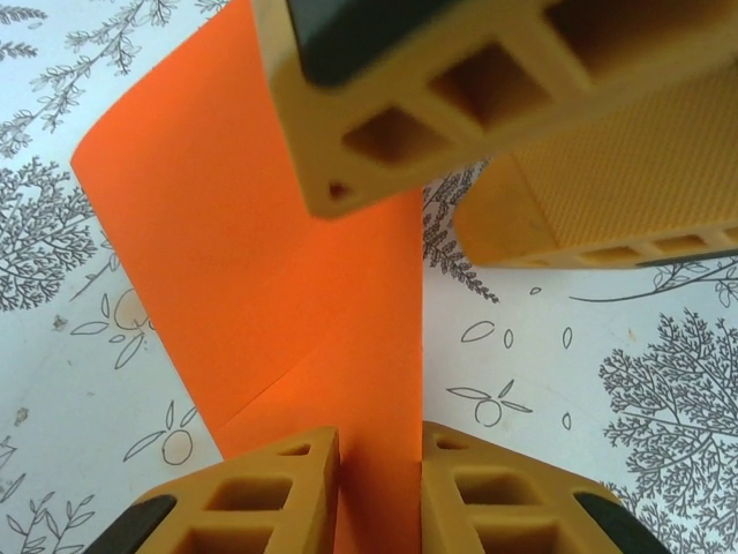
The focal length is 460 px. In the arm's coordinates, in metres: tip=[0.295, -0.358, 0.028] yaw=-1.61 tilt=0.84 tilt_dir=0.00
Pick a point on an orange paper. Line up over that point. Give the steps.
Orange paper: at (285, 312)
Going straight down, the gripper lands at: (373, 446)
Error right in the image ≈ -0.021 m
Error up in the image ≈ 0.032 m
Image right, in the arm's axes = (cos(yaw), sin(yaw)) = (cos(-1.61), sin(-1.61)) = (-0.039, -0.999)
Image up, in the arm's axes = (-sin(yaw), cos(yaw)) = (0.999, -0.039)
Move = error right * image right + error up * image up = -0.021 * (-0.039, -0.999) + 0.032 * (0.999, -0.039) = (0.033, 0.020) m
Goal = tip + move = (0.295, -0.358) + (0.033, 0.020) = (0.328, -0.338) m
Distance to move = sqrt(0.033^2 + 0.020^2) = 0.039 m
Lined up before moving (within 0.02 m)? 0.039 >= 0.02, so no
